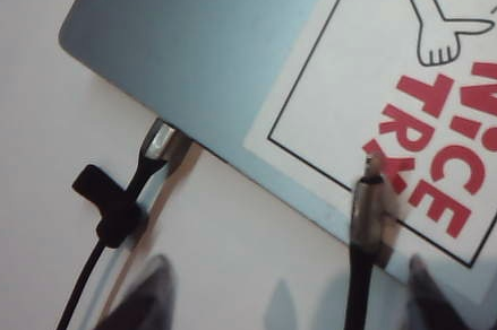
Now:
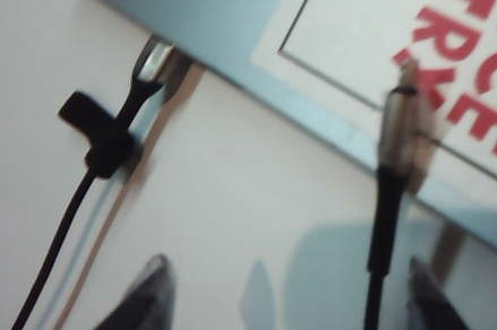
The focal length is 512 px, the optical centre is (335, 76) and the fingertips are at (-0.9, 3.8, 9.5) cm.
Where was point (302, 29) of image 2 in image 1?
[287, 121]
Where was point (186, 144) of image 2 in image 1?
[187, 215]
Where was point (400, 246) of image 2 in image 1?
[373, 313]
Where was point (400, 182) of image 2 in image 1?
[370, 258]
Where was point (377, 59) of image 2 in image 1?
[350, 147]
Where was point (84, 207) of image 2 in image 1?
[94, 274]
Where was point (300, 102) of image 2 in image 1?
[286, 183]
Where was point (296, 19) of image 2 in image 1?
[281, 112]
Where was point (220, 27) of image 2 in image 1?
[216, 115]
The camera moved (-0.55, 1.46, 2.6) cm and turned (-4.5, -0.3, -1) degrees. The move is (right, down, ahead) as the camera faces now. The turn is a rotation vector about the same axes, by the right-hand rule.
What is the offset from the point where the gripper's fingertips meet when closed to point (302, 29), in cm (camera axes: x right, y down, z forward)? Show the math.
Same point in image 1: (287, 121)
Lens distortion: small
Corrected for the turn = (287, 121) rotated by (4.5, 0.3, 1) degrees = (289, 80)
Parallax in y = 80 - 29 = 51 px
Pixels from centre = 80 - 76 = 4 px
Depth = (focal length * move down - pixels from centre * move ahead) / parallax = (512 * 1.46 - 4 * 2.6) / 51 = (747.52 - 10.4) / 51 = 737.12 / 51 = 14.5 cm
Right of the camera = (x - centre x) * depth / focal length = (302 - 335) * 14.5 / 512 = -0.9 cm
Down from the camera = (y - centre y) * depth / focal length = (29 - 76) * 14.5 / 512 = -1.3 cm
From the fingertips = (right, down, depth) - fingertips = (-0.9, -1.3, 14.5) - (-0.9, 3.8, 9.5) = (0.0, -5.1, 5.0) cm
Between the fingers? no
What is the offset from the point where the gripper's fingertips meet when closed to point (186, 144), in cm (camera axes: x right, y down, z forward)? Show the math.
Same point in image 1: (187, 215)
Lens distortion: small
Corrected for the turn = (187, 215) rotated by (4.5, 0.3, 1) degrees = (190, 170)
Parallax in y = 170 - 144 = 26 px
Pixels from centre = 170 - 76 = 94 px
Depth = (focal length * move down - pixels from centre * move ahead) / parallax = (512 * 1.46 - 94 * 2.6) / 26 = (747.52 - 244.4) / 26 = 503.12 / 26 = 19.4 cm
Right of the camera = (x - centre x) * depth / focal length = (186 - 335) * 19.4 / 512 = -5.6 cm
Down from the camera = (y - centre y) * depth / focal length = (144 - 76) * 19.4 / 512 = 2.6 cm
From the fingertips = (right, down, depth) - fingertips = (-5.6, 2.6, 19.4) - (-0.9, 3.8, 9.5) = (-4.7, -1.2, 9.9) cm
Between the fingers? no
